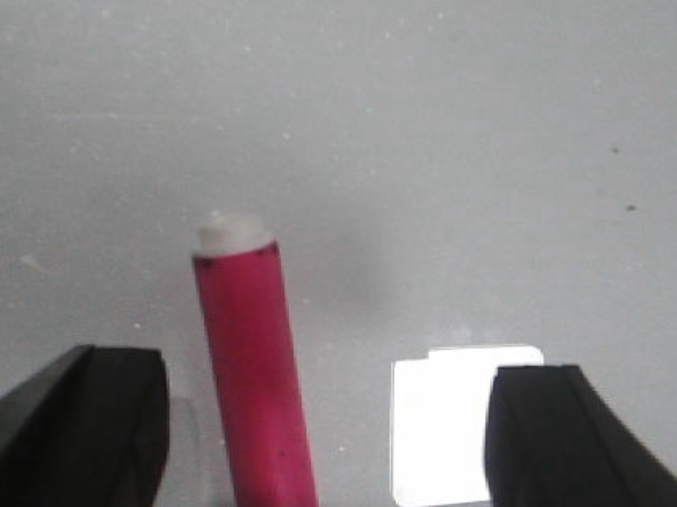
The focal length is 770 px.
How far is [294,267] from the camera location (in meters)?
0.15

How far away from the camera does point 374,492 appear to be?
16.1 centimetres

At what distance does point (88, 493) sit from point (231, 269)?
6.0cm

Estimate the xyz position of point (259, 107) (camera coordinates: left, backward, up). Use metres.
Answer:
(0.015, -0.146, 0.028)

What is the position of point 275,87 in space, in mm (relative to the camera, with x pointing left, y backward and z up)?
(12, -146, 32)

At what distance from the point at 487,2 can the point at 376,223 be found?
0.05 meters

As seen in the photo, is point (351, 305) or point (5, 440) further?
point (351, 305)

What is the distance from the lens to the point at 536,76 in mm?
157

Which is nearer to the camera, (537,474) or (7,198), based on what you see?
(537,474)

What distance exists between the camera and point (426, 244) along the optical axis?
0.16 m

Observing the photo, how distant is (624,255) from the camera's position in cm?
16.6

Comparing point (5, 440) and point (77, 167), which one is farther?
point (77, 167)

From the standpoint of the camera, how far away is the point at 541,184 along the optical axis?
0.525ft

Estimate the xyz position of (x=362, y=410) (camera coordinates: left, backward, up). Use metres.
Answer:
(-0.005, -0.158, -0.032)

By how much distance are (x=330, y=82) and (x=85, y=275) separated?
2.32 inches

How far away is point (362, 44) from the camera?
149 millimetres

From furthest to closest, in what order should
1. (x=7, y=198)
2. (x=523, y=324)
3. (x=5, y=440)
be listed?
(x=523, y=324) > (x=7, y=198) > (x=5, y=440)

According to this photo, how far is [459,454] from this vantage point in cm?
16.4

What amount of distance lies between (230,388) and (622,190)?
3.61 inches

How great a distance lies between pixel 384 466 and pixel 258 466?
0.103 ft

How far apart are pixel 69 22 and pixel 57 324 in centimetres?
5.5

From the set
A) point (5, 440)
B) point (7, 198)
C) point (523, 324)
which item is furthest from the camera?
point (523, 324)

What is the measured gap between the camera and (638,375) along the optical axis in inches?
6.70
